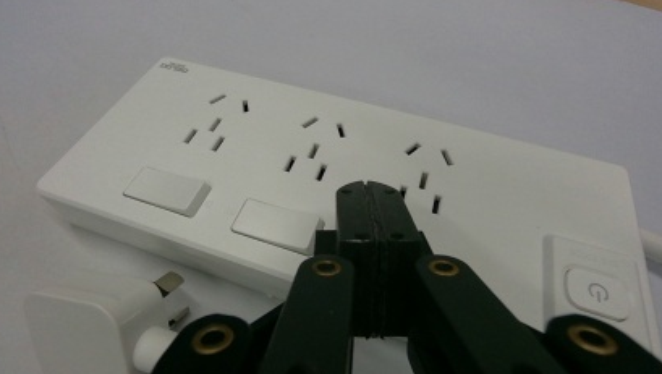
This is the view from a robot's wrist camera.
- Which would the camera see as farther away: the spot at <196, 243> or the spot at <140, 72>?
= spot at <140, 72>
- The spot at <657, 59> — depth in centimetres? Number only.
= 21.5
- Taking 20 centimeters as the threshold, is the spot at <389, 276> beyond it from the camera? Write 1 for yes and 0 for no.
= 0
- What's the distance to the spot at <298, 18> from the camera position in centimetres? Number only.
= 23.7
- depth from camera for the spot at <107, 318>
Report lengths in centimetres. Number only.
= 8.8
- So how far away from us is the spot at <49, 232> in this picture in centimetres? Number only.
= 14.4
- How far off is the spot at <389, 276> from the spot at <107, 318> in centimetres? Number only.
= 7.1
